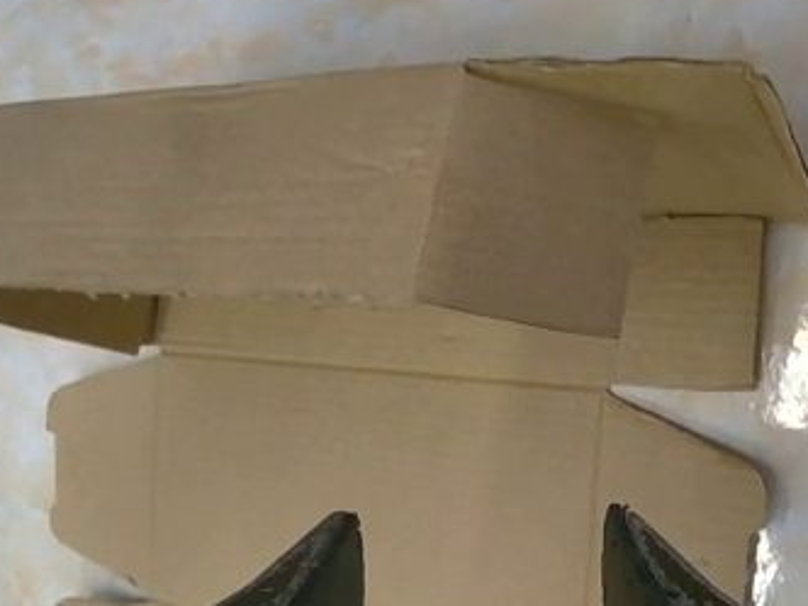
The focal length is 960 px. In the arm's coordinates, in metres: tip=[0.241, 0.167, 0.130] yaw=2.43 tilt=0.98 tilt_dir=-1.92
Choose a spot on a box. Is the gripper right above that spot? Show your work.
Box: at (393, 276)
Going straight down, the gripper lands at: (695, 485)
Error right in the picture ≈ -0.027 m
Error up in the picture ≈ 0.044 m
Picture right, in the arm's axes = (cos(yaw), sin(yaw)) = (cos(2.43), sin(2.43)) = (-0.757, 0.653)
Picture up, in the arm's axes = (-sin(yaw), cos(yaw)) = (-0.653, -0.757)
Move = error right × picture right + error up × picture up = -0.027 × (-0.757, 0.653) + 0.044 × (-0.653, -0.757) = (-0.008, -0.051) m
Goal = tip + move = (0.241, 0.167) + (-0.008, -0.051) = (0.233, 0.116) m
Distance to move = √((-0.008)² + (-0.051)²) = 0.052 m
Lined up (within 0.02 m)? 0.052 ≥ 0.02, so no
